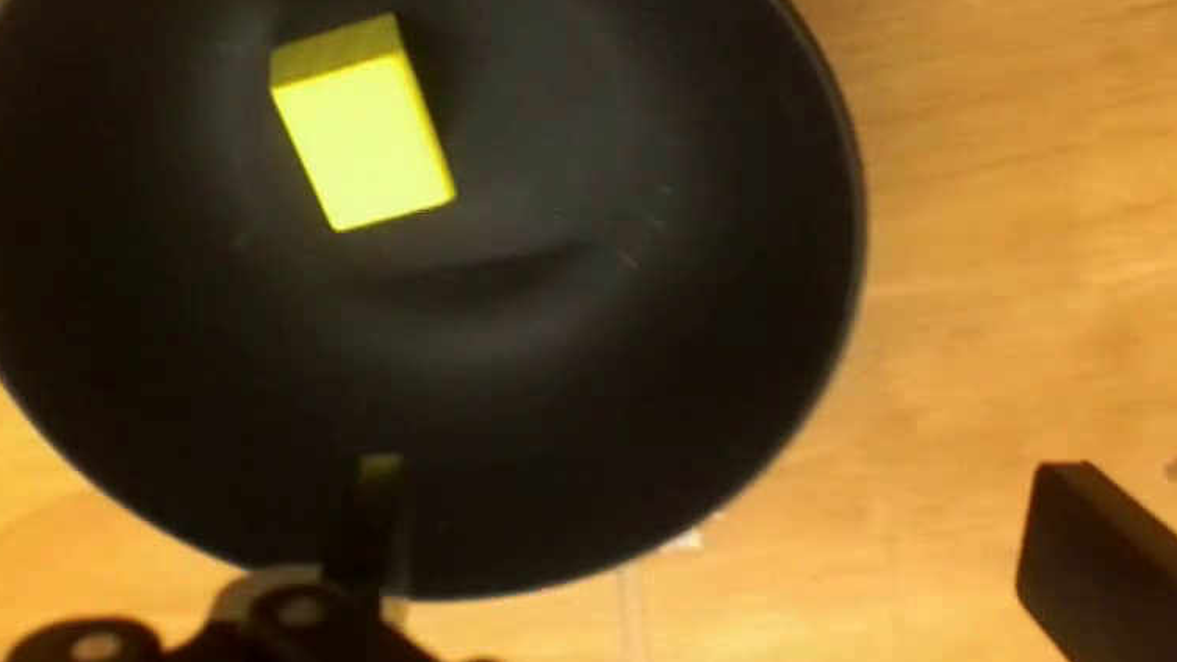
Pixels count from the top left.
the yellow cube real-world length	4.2 cm
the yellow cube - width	2.9 cm
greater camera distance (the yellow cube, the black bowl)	the black bowl
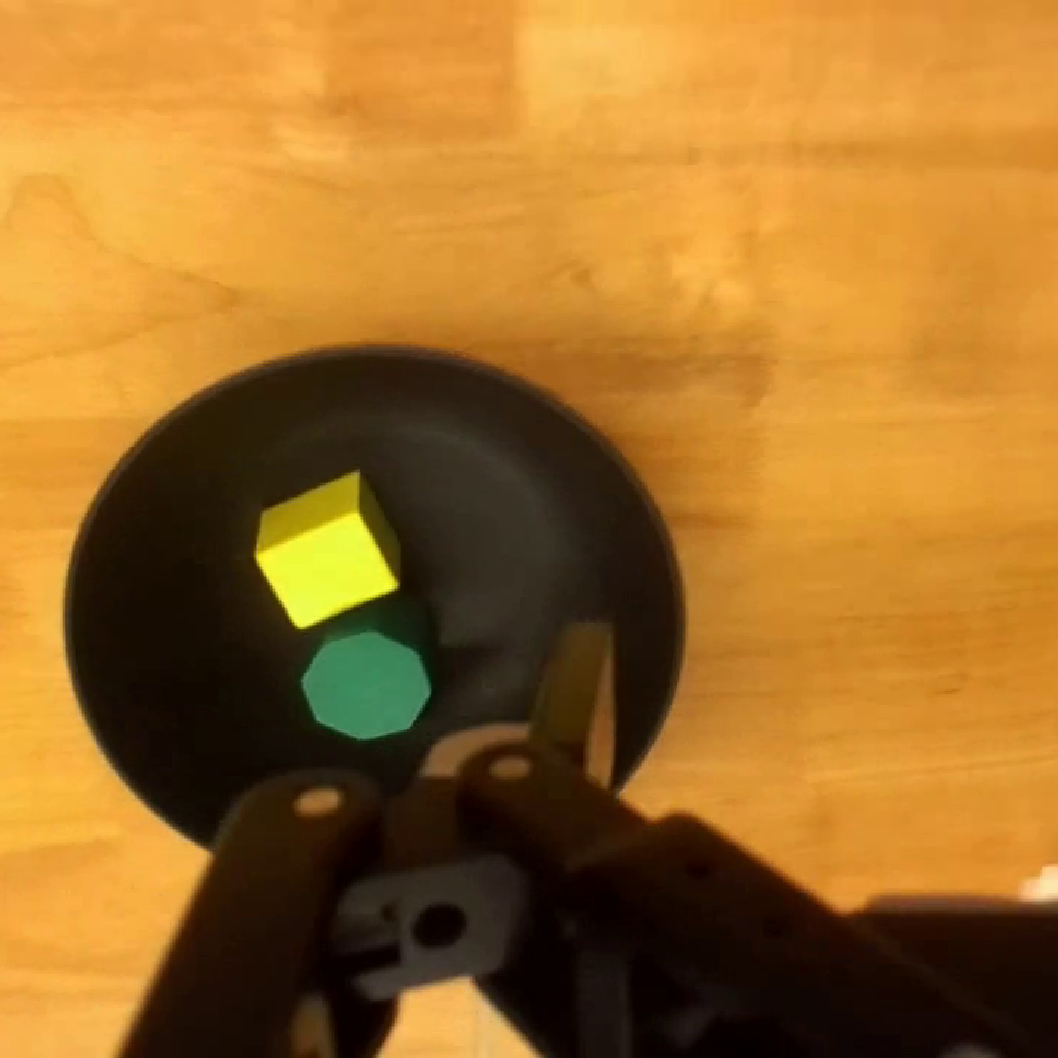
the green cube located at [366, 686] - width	3.6 cm
